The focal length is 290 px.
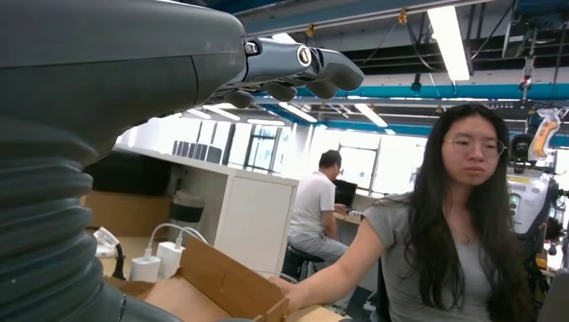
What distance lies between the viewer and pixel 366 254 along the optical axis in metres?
0.694
